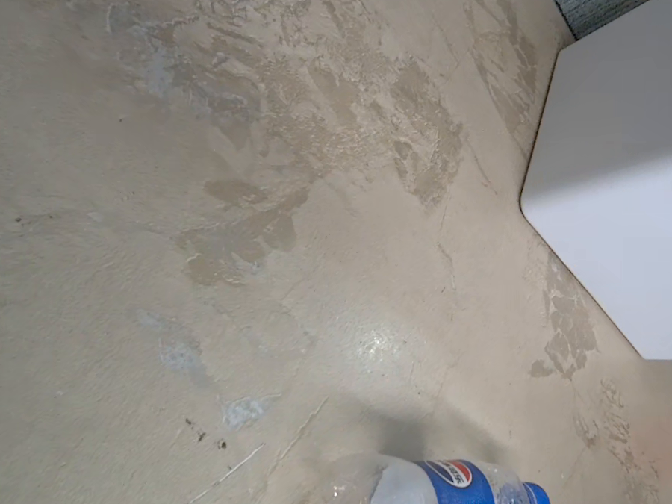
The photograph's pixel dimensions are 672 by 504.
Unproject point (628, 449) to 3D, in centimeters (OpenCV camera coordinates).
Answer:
(29.2, 18.7, 44.4)

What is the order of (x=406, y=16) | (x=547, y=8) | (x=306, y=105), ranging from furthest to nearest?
(x=547, y=8), (x=406, y=16), (x=306, y=105)

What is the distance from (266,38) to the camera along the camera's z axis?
28.4 centimetres

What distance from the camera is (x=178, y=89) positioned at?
253 millimetres

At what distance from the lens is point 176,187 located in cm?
24.4

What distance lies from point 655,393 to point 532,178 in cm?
30.8

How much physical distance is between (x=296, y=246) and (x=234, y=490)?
0.369 feet

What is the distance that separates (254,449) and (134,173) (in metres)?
0.123

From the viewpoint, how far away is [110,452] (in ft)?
0.696

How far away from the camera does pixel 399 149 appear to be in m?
0.326

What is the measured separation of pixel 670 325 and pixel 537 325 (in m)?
0.146

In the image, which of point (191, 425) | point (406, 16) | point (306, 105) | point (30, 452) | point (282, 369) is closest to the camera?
point (30, 452)

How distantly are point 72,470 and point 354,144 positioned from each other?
7.82 inches

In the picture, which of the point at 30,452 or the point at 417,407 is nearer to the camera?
the point at 30,452

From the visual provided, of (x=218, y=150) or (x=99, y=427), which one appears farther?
(x=218, y=150)

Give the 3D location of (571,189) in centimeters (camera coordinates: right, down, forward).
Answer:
(17.7, -4.5, 35.2)

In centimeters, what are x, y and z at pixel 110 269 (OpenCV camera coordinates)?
(-8.5, 0.8, 22.4)

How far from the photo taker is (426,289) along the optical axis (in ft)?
1.047

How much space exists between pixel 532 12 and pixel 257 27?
0.977 feet

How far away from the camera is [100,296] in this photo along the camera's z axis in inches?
8.68

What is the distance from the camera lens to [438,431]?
306mm

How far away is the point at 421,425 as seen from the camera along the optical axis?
29.9cm

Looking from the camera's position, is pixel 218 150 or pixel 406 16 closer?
pixel 218 150
